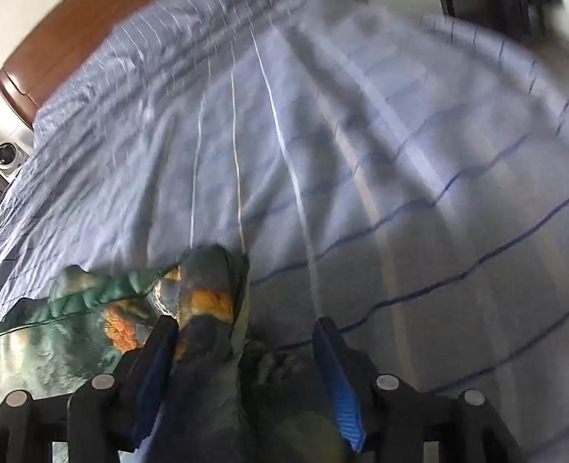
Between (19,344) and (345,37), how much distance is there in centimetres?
51.7

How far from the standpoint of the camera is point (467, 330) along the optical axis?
0.133 meters

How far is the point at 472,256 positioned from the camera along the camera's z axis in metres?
0.153

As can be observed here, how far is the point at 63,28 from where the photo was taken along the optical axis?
108.0cm

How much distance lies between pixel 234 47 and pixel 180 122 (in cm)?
30.1

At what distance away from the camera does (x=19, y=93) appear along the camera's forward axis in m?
1.231

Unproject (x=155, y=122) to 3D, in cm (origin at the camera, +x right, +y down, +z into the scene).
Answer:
(-20.9, -18.3, 45.7)

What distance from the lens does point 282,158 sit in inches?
10.42

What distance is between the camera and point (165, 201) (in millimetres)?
302

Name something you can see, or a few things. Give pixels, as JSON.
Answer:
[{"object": "garment", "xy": [58, 334]}]

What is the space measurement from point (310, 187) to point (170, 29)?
1172 mm

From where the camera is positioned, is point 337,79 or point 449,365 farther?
point 337,79

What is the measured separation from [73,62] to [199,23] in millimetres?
890

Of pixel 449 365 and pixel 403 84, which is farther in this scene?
pixel 403 84

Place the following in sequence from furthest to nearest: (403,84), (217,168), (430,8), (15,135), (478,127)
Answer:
(15,135) > (430,8) > (217,168) > (403,84) > (478,127)

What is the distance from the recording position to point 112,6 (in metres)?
1.092

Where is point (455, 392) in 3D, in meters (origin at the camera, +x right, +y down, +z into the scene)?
(0.084, 0.074, 0.117)

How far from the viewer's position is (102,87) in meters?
1.035
